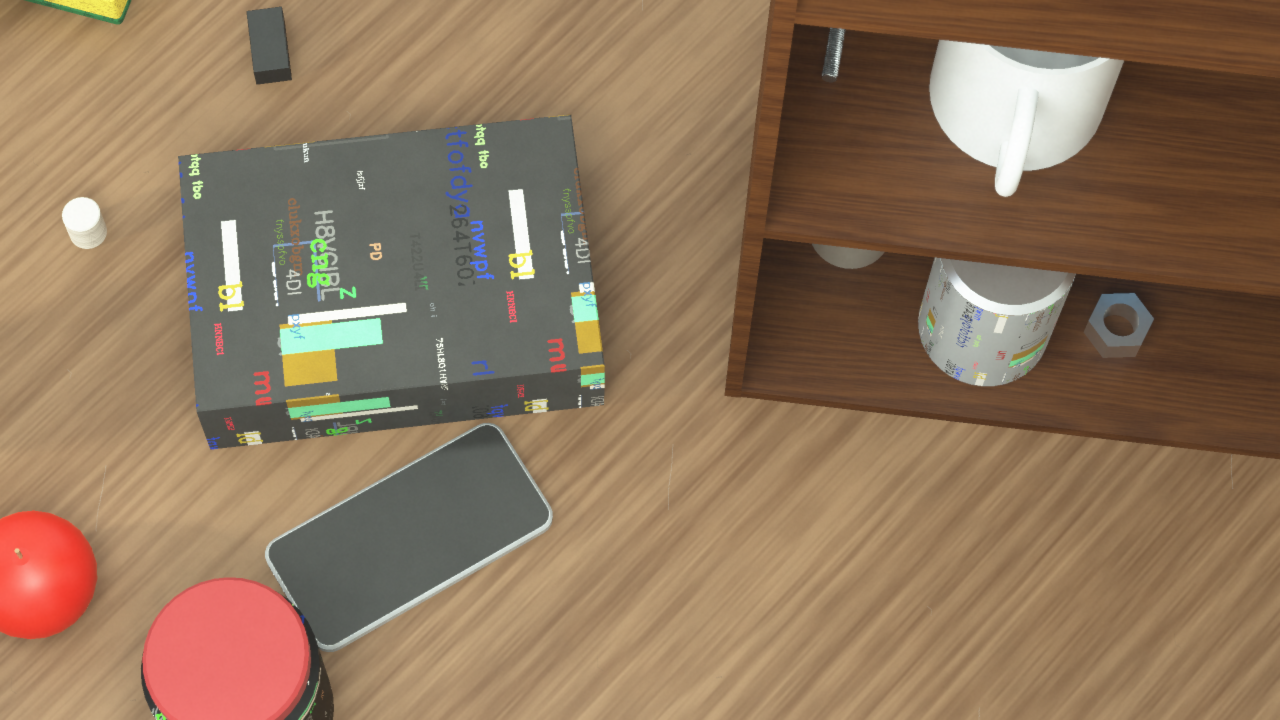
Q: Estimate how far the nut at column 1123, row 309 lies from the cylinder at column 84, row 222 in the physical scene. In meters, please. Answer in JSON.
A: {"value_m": 0.59}
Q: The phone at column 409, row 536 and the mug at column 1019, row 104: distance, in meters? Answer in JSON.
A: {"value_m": 0.44}
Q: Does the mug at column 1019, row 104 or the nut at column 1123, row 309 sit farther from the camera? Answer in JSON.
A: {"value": "nut"}
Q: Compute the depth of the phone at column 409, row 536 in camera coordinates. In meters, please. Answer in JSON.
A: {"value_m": 1.49}
